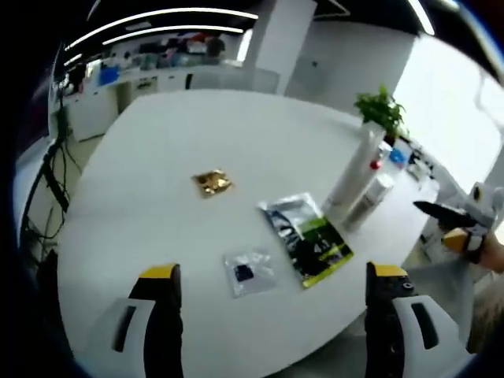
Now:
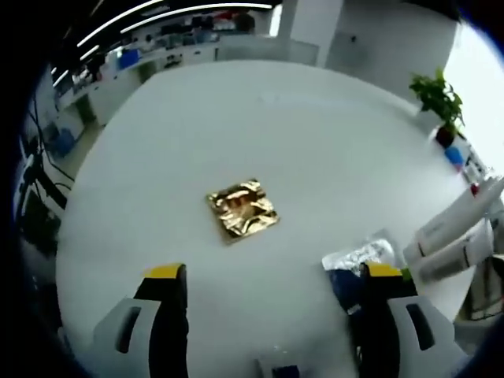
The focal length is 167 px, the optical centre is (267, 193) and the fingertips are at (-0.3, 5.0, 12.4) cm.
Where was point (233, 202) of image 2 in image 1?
[208, 179]
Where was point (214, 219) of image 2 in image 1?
[197, 186]
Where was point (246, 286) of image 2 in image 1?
[216, 217]
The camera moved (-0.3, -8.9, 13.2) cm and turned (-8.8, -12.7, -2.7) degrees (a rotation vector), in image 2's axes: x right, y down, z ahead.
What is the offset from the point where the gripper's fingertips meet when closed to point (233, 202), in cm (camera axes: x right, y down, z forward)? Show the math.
In image 1: (208, 179)
Lens distortion: small
Without the rotation = (208, 179) rotated by (8.8, 12.7, 2.7) degrees = (248, 152)
Parallax in y = 152 − 202 = -50 px
Pixels from centre = 152 − 193 = -41 px
Depth = (focal length × move down − pixels from centre × move ahead) ÷ parallax = (167 × (-8.9) − (-41) × 13.2) ÷ (-50) = (-1486.3 − (-541.2)) ÷ (-50) = -945.1 ÷ (-50) = 18.9 cm
Right of the camera = (x − centre x) × depth ÷ focal length = (233 − 267) × 18.9 ÷ 167 = -3.8 cm
Down from the camera = (y − centre y) × depth ÷ focal length = (202 − 193) × 18.9 ÷ 167 = 1.0 cm
Offset = (right, down, depth) − fingertips = (-3.8, 1.0, 18.9) − (-0.3, 5.0, 12.4) = (-3.5, -4.0, 6.5) cm
Would the fingertips close on that exact spot? no
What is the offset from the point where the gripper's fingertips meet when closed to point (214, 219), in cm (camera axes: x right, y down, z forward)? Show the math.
In image 1: (197, 186)
Lens distortion: small
Without the rotation = (197, 186) rotated by (8.8, 12.7, 2.7) degrees = (238, 159)
Parallax in y = 159 − 219 = -60 px
Pixels from centre = 159 − 193 = -34 px
Depth = (focal length × move down − pixels from centre × move ahead) ÷ parallax = (167 × (-8.9) − (-34) × 13.2) ÷ (-60) = (-1486.3 − (-448.8)) ÷ (-60) = -1037.5 ÷ (-60) = 17.3 cm
Right of the camera ≈ -5.7 cm
Down from the camera ≈ 2.7 cm
Offset = (right, down, depth) − fingertips = (-5.7, 2.7, 17.3) − (-0.3, 5.0, 12.4) = (-5.4, -2.3, 4.9) cm
Would the fingertips close on that exact spot? no
